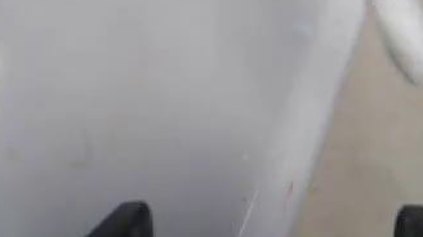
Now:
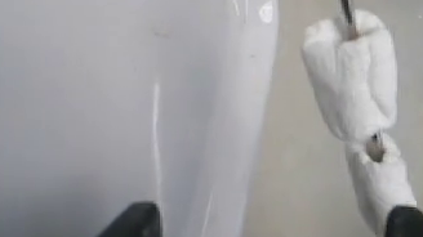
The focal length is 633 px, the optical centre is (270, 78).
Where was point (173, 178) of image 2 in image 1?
[235, 101]
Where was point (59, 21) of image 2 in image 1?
out of view
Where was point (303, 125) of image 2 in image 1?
[412, 109]
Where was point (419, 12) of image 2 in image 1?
out of view
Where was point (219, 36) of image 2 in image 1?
out of view
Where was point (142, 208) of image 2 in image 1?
on the gripper
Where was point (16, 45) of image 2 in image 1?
out of view
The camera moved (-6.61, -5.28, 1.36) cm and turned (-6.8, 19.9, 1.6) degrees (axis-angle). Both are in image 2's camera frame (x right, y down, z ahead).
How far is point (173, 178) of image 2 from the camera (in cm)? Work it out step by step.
In image 1: (235, 101)
Lens distortion: small
With the camera's turn undone = (235, 101) rotated by (6.8, -19.9, -1.6) degrees = (-1, 28)
Disparity in x = -1 − 173 = -174 px
Pixels from centre = -1 − 270 = -271 px
Depth = (focal length × move right − pixels from centre × move ahead) ÷ disparity = (633 × (-6.61) − (-271) × 1.36) ÷ (-174) = (-4184.13 − (-368.56)) ÷ (-174) = -3815.57 ÷ (-174) = 21.9 cm
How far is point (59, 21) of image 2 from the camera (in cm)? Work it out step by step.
In image 1: out of view, so can't triangulate
Depth by eye ≈ 16.6 cm
